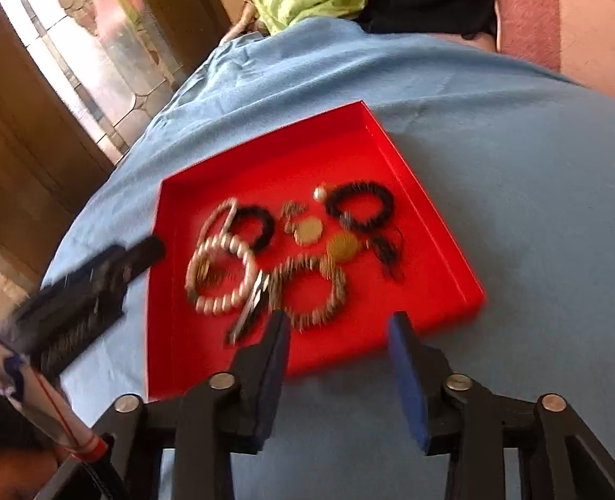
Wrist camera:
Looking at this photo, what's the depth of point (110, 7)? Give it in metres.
Somewhere near 0.580 m.
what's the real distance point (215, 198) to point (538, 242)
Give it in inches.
Straight line: 12.0 in.
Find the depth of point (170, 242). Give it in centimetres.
Point (170, 242) sits about 30.6 cm away.
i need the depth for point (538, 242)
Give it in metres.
Approximately 0.200 m.
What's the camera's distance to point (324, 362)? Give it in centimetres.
Approximately 17.8 cm.
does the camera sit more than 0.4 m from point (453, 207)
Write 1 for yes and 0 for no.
0
